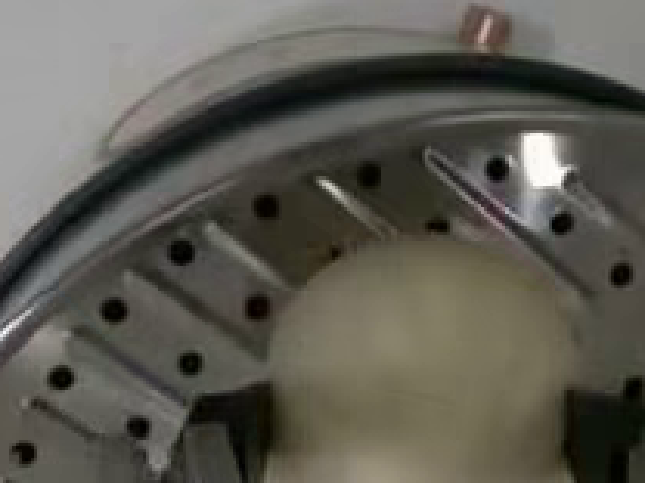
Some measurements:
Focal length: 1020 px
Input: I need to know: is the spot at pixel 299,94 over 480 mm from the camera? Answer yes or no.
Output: no
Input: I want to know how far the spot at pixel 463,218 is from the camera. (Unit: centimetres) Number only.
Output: 27.1
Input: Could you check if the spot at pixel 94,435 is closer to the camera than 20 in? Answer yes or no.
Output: yes
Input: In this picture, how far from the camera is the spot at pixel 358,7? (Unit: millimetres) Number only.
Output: 395
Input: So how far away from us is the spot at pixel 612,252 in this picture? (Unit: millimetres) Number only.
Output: 280
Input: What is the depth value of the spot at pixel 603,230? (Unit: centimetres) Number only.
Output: 27.8
